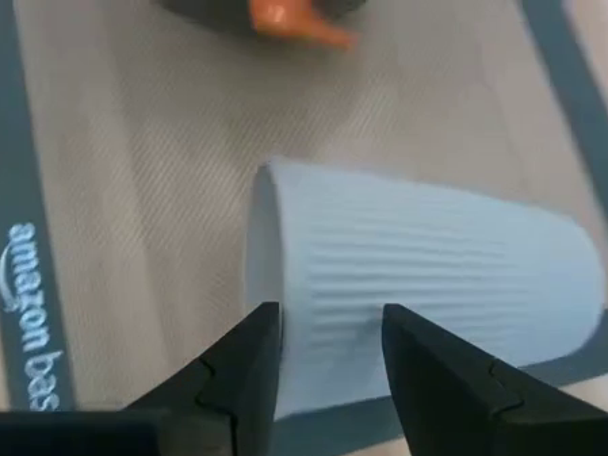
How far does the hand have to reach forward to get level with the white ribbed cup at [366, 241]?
about 0.7 in
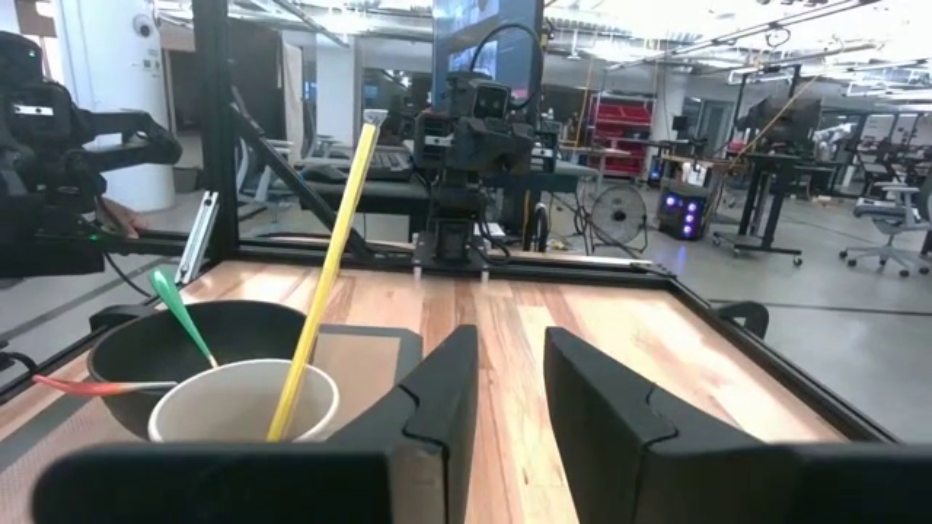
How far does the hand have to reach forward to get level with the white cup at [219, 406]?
about 4.4 in
